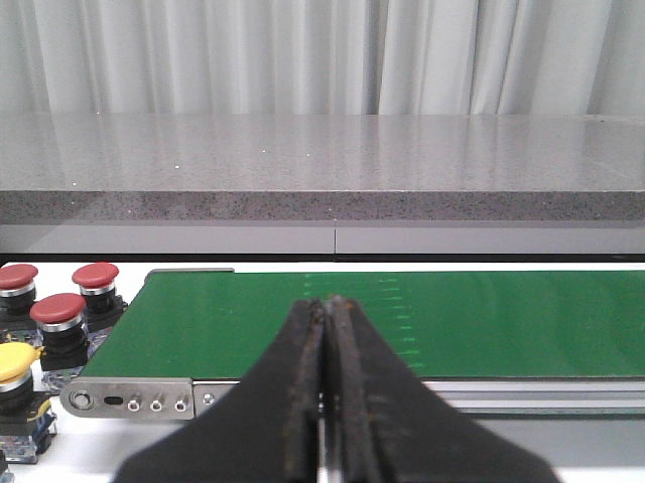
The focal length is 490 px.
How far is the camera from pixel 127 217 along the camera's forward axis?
2.008ft

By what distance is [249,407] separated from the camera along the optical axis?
7.1 centimetres

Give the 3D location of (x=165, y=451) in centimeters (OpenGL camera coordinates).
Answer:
(-1.9, -2.8, -5.9)

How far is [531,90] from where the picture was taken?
3.922 ft

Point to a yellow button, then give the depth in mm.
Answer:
[13,360], 316 mm

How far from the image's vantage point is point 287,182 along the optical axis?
2.039ft

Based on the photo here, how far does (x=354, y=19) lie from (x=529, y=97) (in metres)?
0.463

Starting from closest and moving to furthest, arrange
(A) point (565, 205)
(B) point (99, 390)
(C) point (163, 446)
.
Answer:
(C) point (163, 446) < (B) point (99, 390) < (A) point (565, 205)

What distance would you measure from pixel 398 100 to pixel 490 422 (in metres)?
0.936

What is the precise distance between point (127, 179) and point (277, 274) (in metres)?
0.294

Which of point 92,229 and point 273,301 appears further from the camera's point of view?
point 92,229

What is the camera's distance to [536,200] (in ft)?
1.933

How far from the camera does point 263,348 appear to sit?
1.116 feet

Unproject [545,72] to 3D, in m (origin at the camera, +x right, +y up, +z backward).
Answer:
(0.525, 0.346, -1.177)

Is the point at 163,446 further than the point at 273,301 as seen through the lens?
No

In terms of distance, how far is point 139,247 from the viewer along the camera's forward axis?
63.0cm

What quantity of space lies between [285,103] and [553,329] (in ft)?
2.960

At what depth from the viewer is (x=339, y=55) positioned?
3.788 ft
